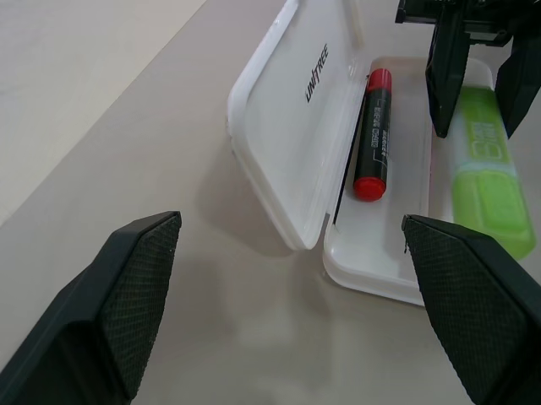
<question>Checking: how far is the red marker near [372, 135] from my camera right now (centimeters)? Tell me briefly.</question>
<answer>The red marker near [372, 135] sits about 18.4 cm away.</answer>
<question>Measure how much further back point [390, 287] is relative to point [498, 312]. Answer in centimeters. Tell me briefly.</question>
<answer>8.4 cm, approximately.</answer>
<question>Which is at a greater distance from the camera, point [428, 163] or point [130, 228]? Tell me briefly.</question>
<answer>Point [428, 163] is further away.</answer>
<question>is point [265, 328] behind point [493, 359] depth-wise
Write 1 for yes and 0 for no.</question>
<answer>1</answer>
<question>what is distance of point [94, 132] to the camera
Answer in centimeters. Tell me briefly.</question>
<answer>Looks like 27.7 cm.</answer>
